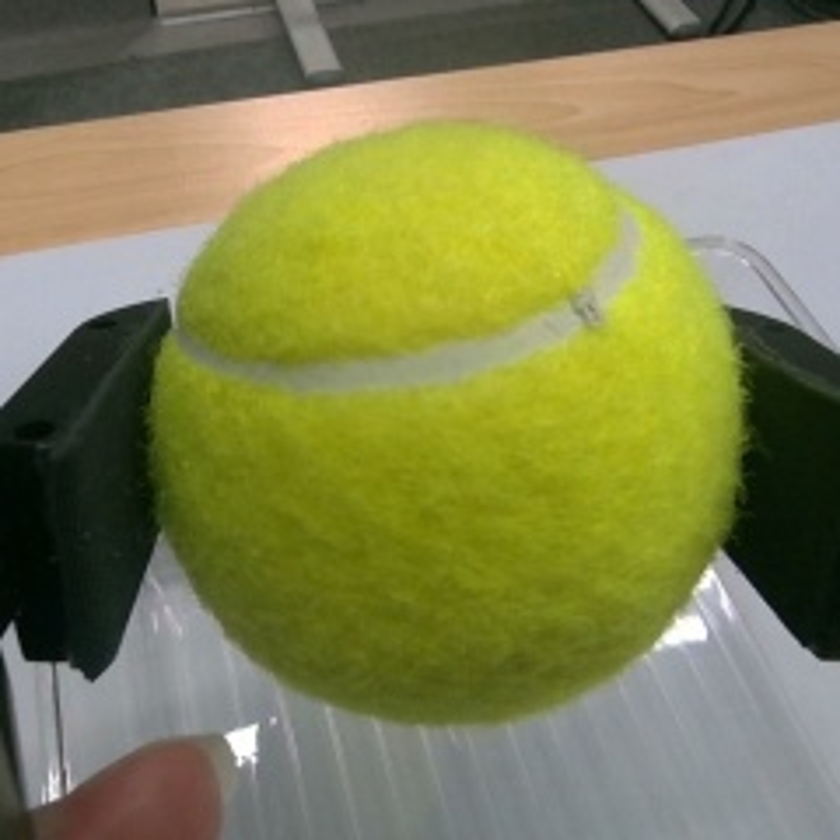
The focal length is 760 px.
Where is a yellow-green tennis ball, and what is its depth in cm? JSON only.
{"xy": [446, 411], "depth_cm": 7.0}
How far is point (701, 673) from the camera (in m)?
0.194
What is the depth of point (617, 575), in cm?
7.5
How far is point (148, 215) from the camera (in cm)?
30.7
